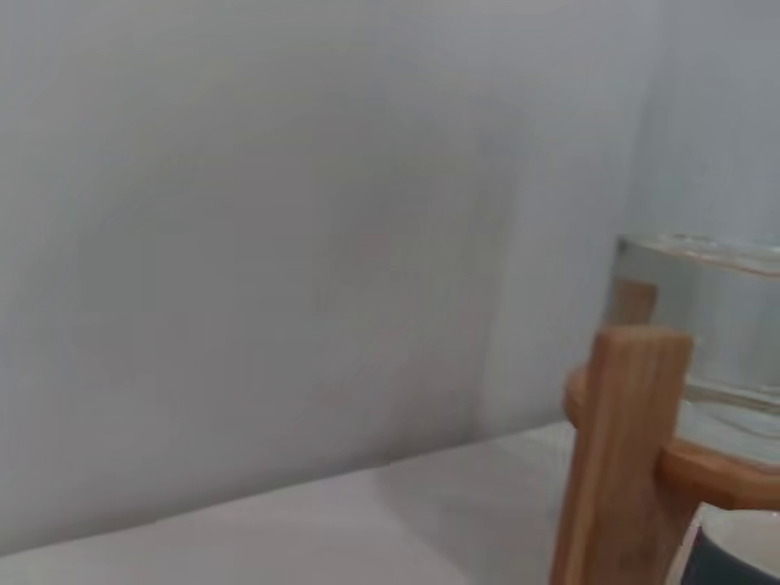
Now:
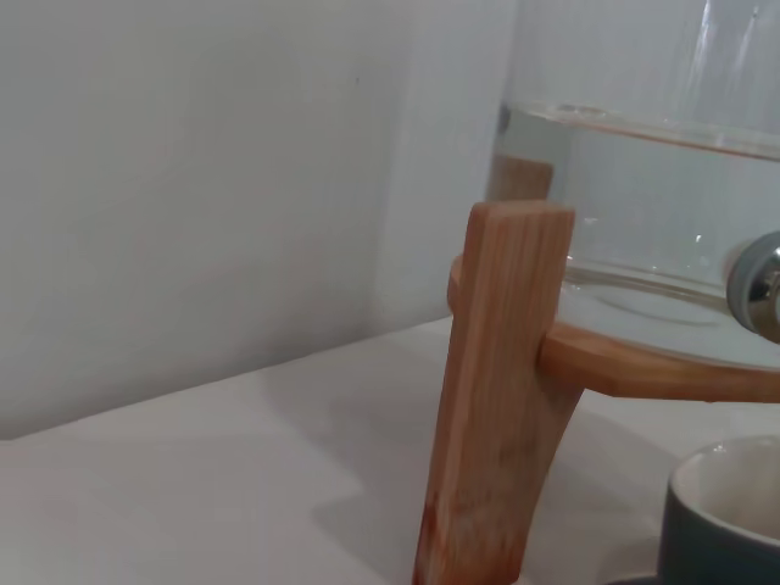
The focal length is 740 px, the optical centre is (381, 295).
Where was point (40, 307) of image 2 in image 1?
[195, 403]
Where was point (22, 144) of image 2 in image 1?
[195, 264]
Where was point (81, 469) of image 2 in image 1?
[222, 553]
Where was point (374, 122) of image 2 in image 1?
[486, 240]
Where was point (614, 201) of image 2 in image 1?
[727, 327]
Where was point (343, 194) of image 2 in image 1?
[455, 305]
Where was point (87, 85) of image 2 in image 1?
[250, 215]
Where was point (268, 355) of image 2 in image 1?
[381, 453]
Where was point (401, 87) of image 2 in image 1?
[511, 208]
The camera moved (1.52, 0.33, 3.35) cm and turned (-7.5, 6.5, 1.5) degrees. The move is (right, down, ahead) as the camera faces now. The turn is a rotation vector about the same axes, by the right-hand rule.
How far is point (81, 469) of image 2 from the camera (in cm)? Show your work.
In image 1: (222, 553)
Lens distortion: small
Corrected for the turn = (222, 553) rotated by (7.5, -6.5, -1.5) degrees = (145, 460)
Parallax in x = 145 - 81 = 64 px
Pixels from centre = 145 - 381 = -236 px
Depth = (focal length * move right - pixels from centre * move ahead) / parallax = (740 * 1.52 - (-236) * 3.35) / 64 = (1124.8 - (-790.6)) / 64 = 1915.4 / 64 = 29.9 cm
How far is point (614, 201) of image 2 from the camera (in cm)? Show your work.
In image 1: (727, 327)
Lens distortion: small
Corrected for the turn = (727, 327) rotated by (7.5, -6.5, -1.5) degrees = (630, 223)
Parallax in y = 223 - 201 = 22 px
Pixels from centre = 223 - 295 = -72 px
Depth = (focal length * move down - pixels from centre * move ahead) / parallax = (740 * 0.33 - (-72) * 3.35) / 22 = (244.2 - (-241.2)) / 22 = 485.4 / 22 = 22.1 cm
